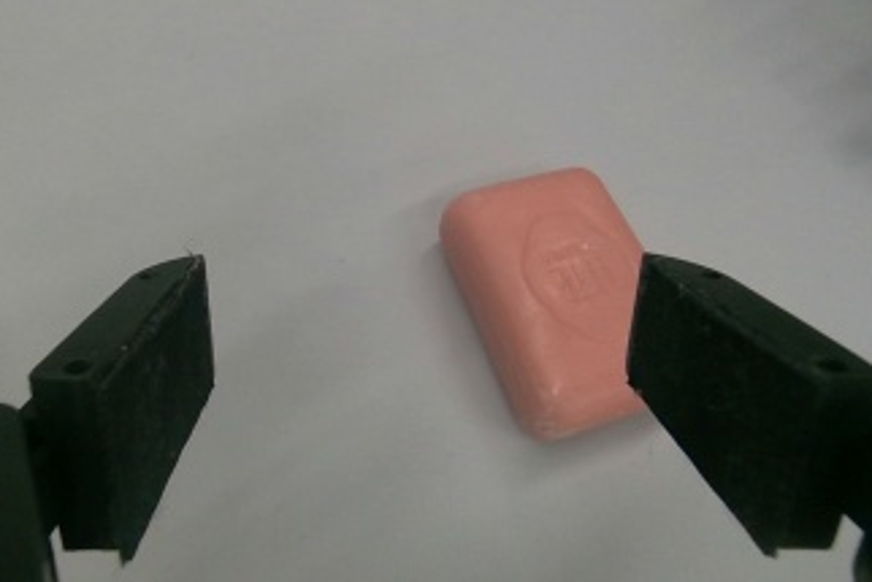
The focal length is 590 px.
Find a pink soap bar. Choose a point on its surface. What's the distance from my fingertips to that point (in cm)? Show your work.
Where the fingertips would meet: at (410, 296), depth ≈ 11.4 cm
Pink soap bar: at (540, 244), depth ≈ 17.5 cm
Forward = object depth - fingertip depth = 17.5 - 11.4 = 6.1 cm
Right of the fingertips ≈ 4.4 cm
Down from the fingertips ≈ -1.1 cm
Straight-line distance = √(forward² + right² + down²) = √(6.1² + 4.4² + (-1.1)²) = 7.6 cm
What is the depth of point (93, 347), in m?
0.071
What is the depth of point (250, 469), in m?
0.166
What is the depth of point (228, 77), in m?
0.235
